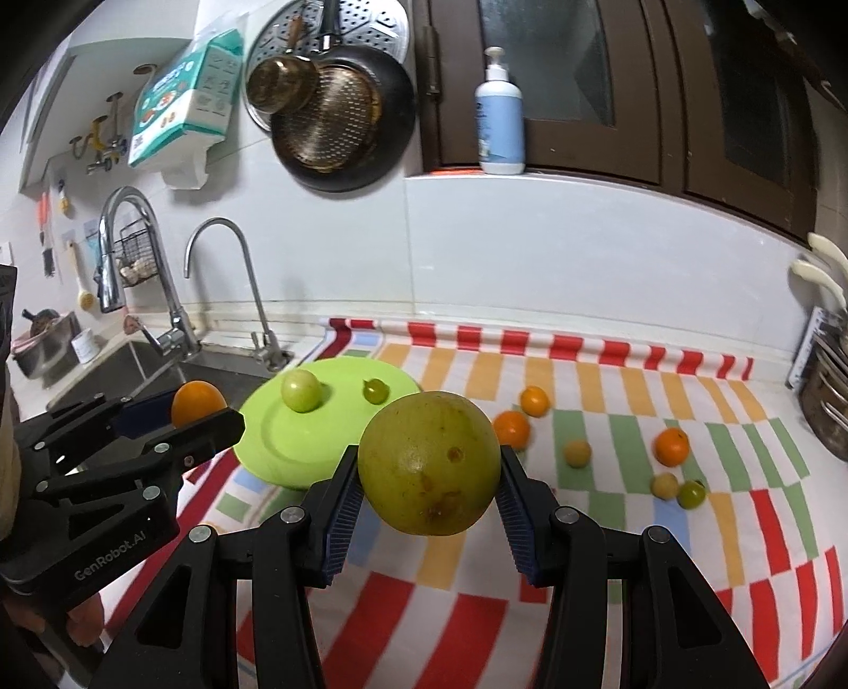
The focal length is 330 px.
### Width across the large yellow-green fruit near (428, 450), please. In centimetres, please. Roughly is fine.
4

